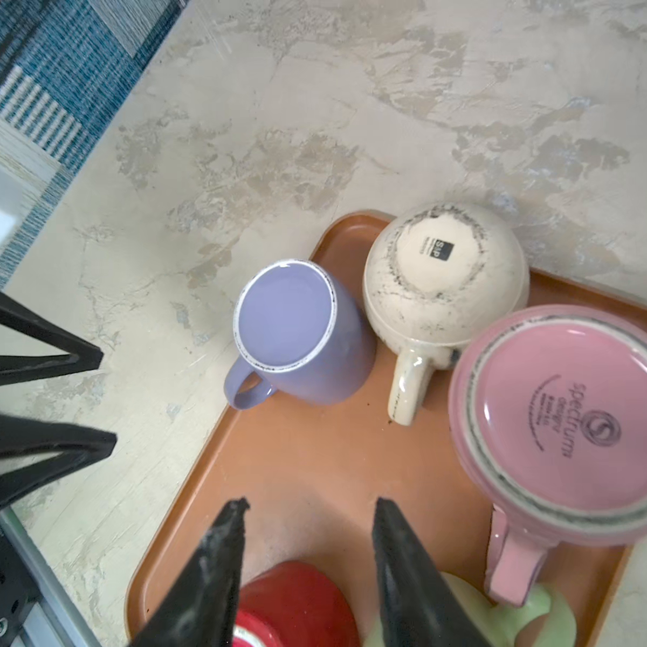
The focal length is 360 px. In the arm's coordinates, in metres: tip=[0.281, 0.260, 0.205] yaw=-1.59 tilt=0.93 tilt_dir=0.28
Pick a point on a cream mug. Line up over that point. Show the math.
Cream mug: pixel (446, 279)
Going straight down, the gripper lands at: (403, 500)
Error right in the image ~ 0.047 m
Error up in the image ~ 0.106 m
Image right, in the arm's axes = (cos(yaw), sin(yaw)) = (cos(-1.59), sin(-1.59)) = (-0.019, -1.000)
Image up, in the arm's axes = (-sin(yaw), cos(yaw)) = (1.000, -0.019)
Move = error right * image right + error up * image up = 0.047 * (-0.019, -1.000) + 0.106 * (1.000, -0.019) = (0.105, -0.049) m
Goal = tip + move = (0.281, 0.260) + (0.105, -0.049) = (0.386, 0.211) m
Length of the move = sqrt(0.105**2 + (-0.049)**2) = 0.116 m
Lined up already (within 0.02 m)? 0.116 >= 0.02, so no
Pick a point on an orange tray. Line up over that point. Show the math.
Orange tray: pixel (310, 461)
Going straight down, the gripper lands at: (403, 500)
Error right in the image ~ -0.069 m
Error up in the image ~ 0.026 m
Image right, in the arm's axes = (cos(yaw), sin(yaw)) = (cos(-1.59), sin(-1.59)) = (-0.019, -1.000)
Image up, in the arm's axes = (-sin(yaw), cos(yaw)) = (1.000, -0.019)
Move = error right * image right + error up * image up = -0.069 * (-0.019, -1.000) + 0.026 * (1.000, -0.019) = (0.027, 0.069) m
Goal = tip + move = (0.281, 0.260) + (0.027, 0.069) = (0.308, 0.329) m
Length of the move = sqrt(0.027**2 + 0.069**2) = 0.074 m
Lined up already (within 0.02 m)? 0.074 >= 0.02, so no
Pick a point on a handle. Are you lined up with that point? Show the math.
Handle: pixel (414, 369)
Going straight down, the gripper lands at: (403, 500)
Error right in the image ~ 0.023 m
Error up in the image ~ 0.067 m
Image right, in the arm's axes = (cos(yaw), sin(yaw)) = (cos(-1.59), sin(-1.59)) = (-0.019, -1.000)
Image up, in the arm's axes = (-sin(yaw), cos(yaw)) = (1.000, -0.019)
Move = error right * image right + error up * image up = 0.023 * (-0.019, -1.000) + 0.067 * (1.000, -0.019) = (0.067, -0.024) m
Goal = tip + move = (0.281, 0.260) + (0.067, -0.024) = (0.348, 0.236) m
Length of the move = sqrt(0.067**2 + (-0.024)**2) = 0.071 m
Lined up (within 0.02 m)? 0.071 >= 0.02, so no
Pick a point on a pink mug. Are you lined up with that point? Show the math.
Pink mug: pixel (579, 421)
Going straight down, the gripper lands at: (403, 500)
Error right in the image ~ 0.085 m
Error up in the image ~ 0.030 m
Image right, in the arm's axes = (cos(yaw), sin(yaw)) = (cos(-1.59), sin(-1.59)) = (-0.019, -1.000)
Image up, in the arm's axes = (-sin(yaw), cos(yaw)) = (1.000, -0.019)
Move = error right * image right + error up * image up = 0.085 * (-0.019, -1.000) + 0.030 * (1.000, -0.019) = (0.028, -0.086) m
Goal = tip + move = (0.281, 0.260) + (0.028, -0.086) = (0.309, 0.174) m
Length of the move = sqrt(0.028**2 + (-0.086)**2) = 0.090 m
Lined up (within 0.02 m)? 0.090 >= 0.02, so no
